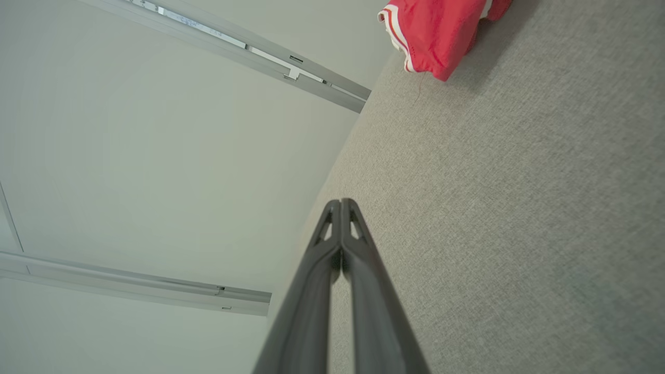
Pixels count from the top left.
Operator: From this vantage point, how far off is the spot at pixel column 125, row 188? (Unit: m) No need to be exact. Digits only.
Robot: 0.80
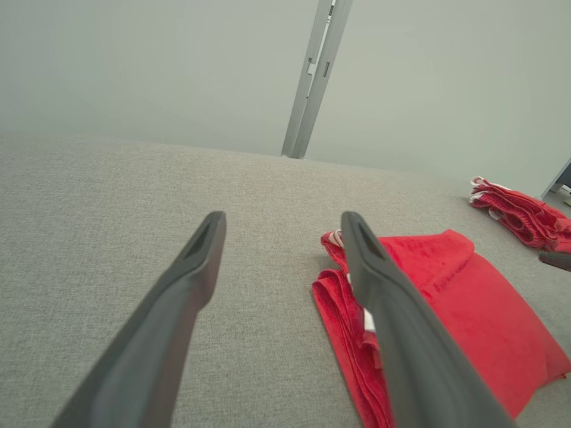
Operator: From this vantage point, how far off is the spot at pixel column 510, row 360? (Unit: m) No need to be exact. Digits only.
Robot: 0.23
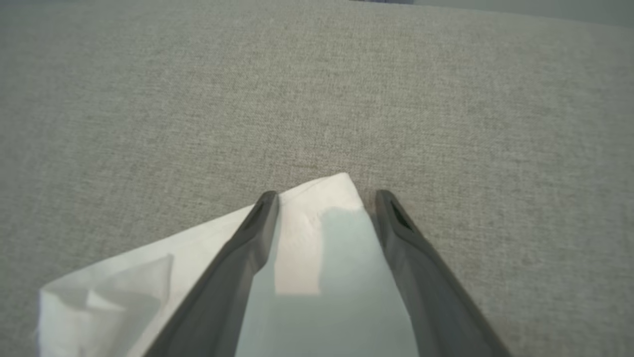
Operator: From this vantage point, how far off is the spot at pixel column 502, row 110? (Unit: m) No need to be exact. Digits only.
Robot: 0.12
